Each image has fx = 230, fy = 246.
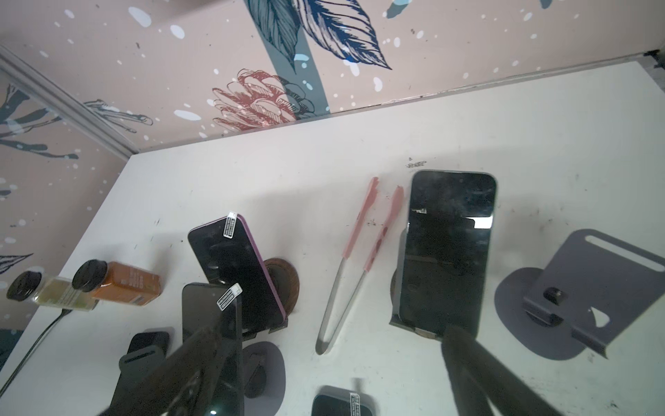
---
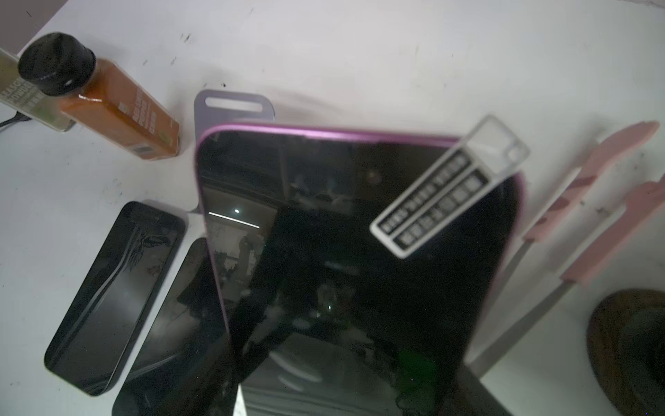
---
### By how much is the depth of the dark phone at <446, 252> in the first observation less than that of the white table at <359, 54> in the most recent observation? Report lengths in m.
0.056 metres.

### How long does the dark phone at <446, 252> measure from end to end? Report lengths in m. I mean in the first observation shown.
About 0.151 metres.

